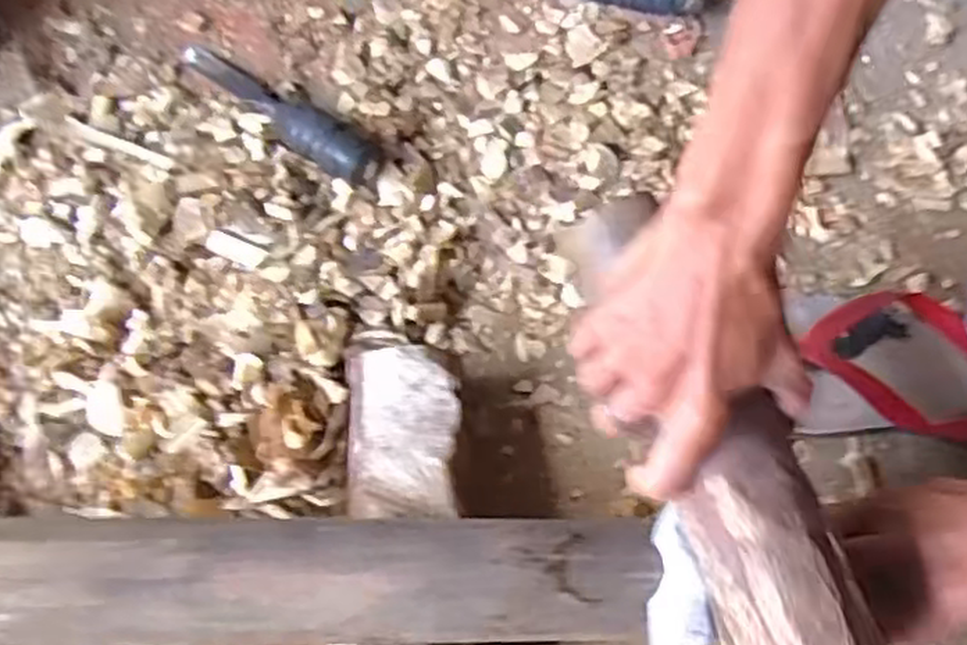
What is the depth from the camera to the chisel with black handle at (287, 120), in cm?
62.8
